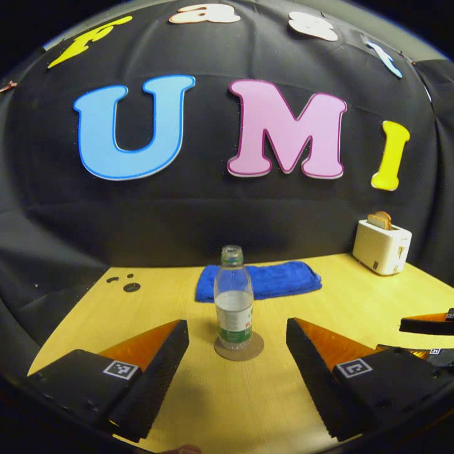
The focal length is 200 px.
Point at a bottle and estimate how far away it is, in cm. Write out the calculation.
Location: (232, 281)
Opposite edges: (214, 297), (253, 297)
Size in the image = 253 - 214 = 39 px
Physical size ~ 5.8 cm
Distance = focal length * physical size / size in the image = 200 * 5.8 / 39 = 29.7 cm
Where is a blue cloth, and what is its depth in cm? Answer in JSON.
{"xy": [282, 279], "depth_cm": 52.5}
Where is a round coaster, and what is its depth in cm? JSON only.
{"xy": [238, 355], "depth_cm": 30.6}
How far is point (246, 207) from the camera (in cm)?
55.1
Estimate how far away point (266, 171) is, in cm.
49.9
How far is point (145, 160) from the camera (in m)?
0.440
